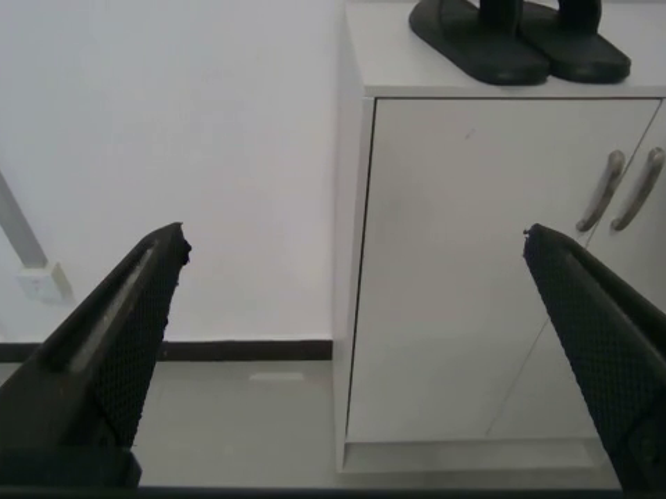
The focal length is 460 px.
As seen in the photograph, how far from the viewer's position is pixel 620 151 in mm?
396

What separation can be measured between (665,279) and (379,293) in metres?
0.325

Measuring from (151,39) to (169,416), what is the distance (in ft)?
2.227

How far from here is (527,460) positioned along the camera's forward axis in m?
0.863

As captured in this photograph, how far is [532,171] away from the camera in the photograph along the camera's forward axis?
0.402m

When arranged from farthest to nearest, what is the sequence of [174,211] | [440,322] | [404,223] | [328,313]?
[328,313], [174,211], [440,322], [404,223]

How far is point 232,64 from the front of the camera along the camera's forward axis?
0.585m

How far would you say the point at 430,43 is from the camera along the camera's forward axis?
0.410m

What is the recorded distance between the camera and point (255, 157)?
0.666 meters

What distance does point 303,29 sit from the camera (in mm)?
567

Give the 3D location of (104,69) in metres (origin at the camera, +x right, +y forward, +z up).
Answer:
(-0.297, 0.578, 0.233)

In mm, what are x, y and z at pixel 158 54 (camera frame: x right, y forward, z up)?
(-223, 572, 249)

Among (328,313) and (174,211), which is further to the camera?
(328,313)

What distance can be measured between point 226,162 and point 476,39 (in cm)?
40.1

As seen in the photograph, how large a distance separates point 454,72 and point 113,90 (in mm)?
459

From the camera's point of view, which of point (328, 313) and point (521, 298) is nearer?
point (521, 298)

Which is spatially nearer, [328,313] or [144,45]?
[144,45]

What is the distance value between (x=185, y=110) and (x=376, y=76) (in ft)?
1.187

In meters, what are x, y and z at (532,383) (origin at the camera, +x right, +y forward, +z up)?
(0.280, 0.641, -0.189)

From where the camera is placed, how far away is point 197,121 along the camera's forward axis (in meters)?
0.628

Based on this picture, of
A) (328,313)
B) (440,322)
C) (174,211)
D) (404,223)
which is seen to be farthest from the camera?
(328,313)

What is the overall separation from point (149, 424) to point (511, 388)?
2.182ft

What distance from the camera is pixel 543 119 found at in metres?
0.371
